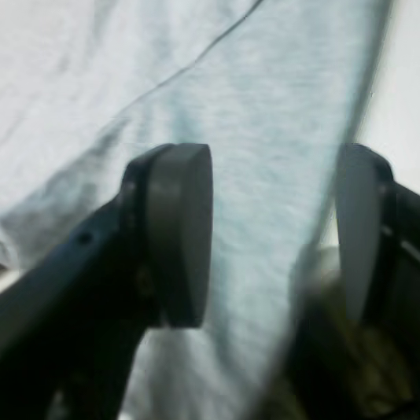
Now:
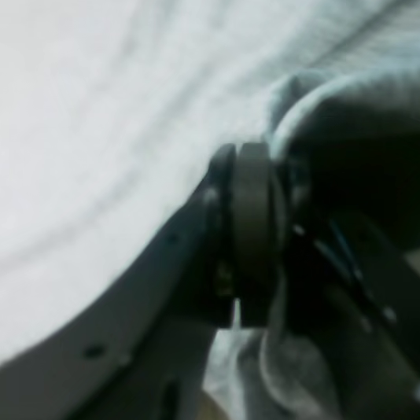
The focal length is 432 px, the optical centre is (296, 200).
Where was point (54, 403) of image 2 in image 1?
on the gripper
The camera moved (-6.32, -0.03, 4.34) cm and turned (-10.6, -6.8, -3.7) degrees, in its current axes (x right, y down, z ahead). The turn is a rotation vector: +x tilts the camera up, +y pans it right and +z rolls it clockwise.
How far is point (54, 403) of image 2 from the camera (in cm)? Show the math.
Same point in image 1: it moves with the camera, so can't triangulate
Depth by eye ≈ 4.8 cm
